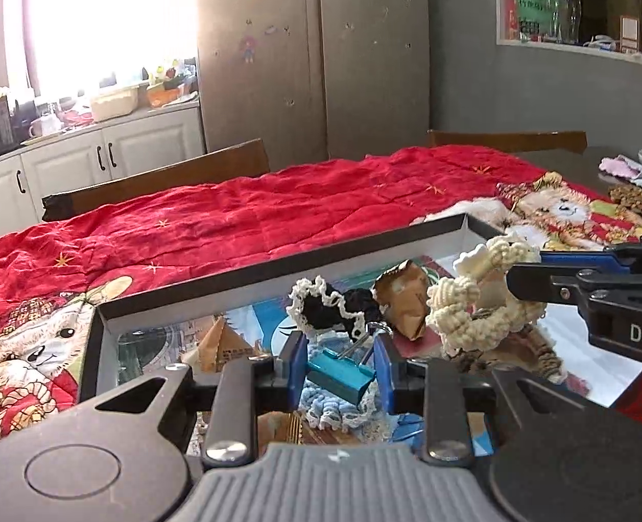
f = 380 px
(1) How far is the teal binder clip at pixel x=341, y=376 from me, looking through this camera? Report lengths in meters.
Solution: 0.138
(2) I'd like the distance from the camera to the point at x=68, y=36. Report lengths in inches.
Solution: 58.0
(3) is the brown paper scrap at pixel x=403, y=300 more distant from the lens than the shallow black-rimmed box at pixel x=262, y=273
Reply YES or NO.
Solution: NO.
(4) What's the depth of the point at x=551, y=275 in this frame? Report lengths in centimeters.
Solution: 15.0
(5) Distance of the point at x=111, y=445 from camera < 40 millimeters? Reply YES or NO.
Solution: NO.
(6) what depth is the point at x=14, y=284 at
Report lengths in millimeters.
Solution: 323
